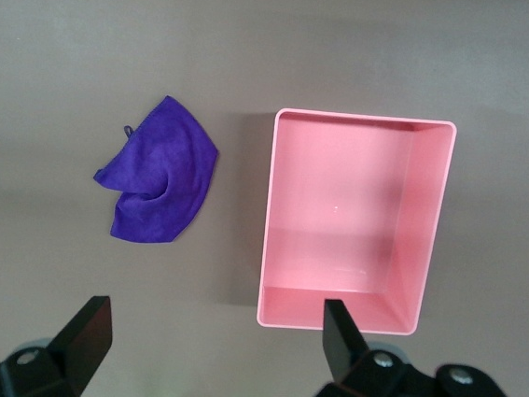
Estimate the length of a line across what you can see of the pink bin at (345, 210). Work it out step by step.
Real size ≈ 25.1 cm
Edge pixels: (267, 215), (435, 231)
Size in the image = √((435 - 267)² + (231 - 215)²) = 169 px
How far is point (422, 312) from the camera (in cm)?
63.8
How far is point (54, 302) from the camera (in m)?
0.64
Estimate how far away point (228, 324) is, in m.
0.65
